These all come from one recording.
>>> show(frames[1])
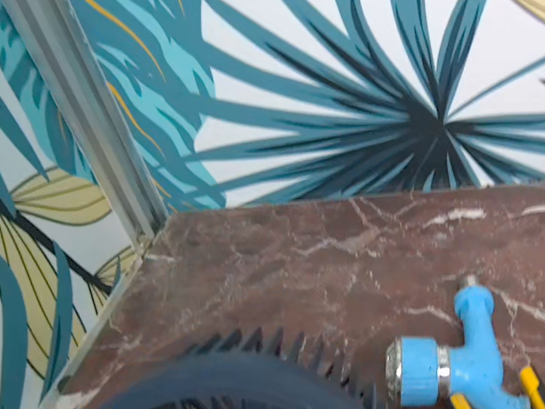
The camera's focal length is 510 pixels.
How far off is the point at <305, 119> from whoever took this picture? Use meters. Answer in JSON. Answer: {"result_m": 0.492}
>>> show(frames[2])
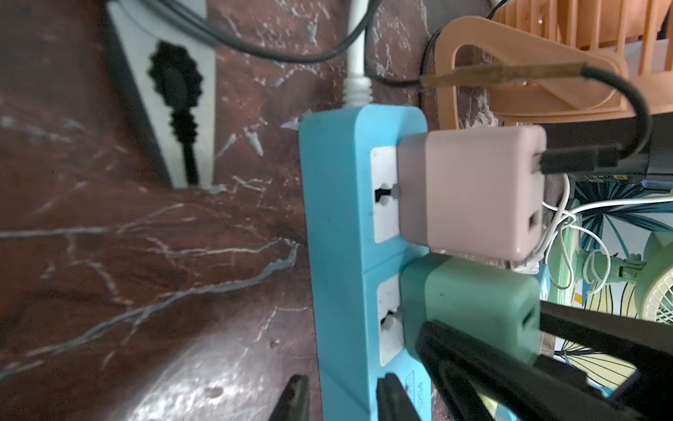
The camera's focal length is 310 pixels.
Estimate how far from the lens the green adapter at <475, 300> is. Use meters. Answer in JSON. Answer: {"result_m": 0.106}
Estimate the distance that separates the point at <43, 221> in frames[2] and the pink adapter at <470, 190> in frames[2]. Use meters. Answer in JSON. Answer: {"result_m": 0.119}
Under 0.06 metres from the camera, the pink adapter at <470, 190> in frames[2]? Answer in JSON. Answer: {"result": false}
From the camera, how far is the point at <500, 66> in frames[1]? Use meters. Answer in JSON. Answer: {"result_m": 0.417}
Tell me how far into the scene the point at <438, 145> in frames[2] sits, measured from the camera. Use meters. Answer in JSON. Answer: {"result_m": 0.108}
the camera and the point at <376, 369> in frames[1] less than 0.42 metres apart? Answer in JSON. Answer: {"result": true}
